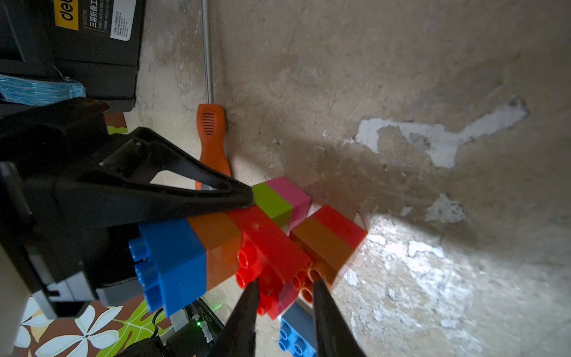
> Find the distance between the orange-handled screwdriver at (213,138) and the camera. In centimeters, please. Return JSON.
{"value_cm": 18.1}
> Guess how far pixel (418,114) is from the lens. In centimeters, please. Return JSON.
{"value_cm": 9.2}
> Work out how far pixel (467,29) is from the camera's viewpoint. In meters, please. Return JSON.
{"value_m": 0.076}
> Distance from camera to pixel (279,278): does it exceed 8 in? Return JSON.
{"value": false}
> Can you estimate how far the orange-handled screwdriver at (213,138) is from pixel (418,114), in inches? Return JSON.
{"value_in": 6.1}
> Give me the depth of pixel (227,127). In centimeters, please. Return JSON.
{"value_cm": 19.4}
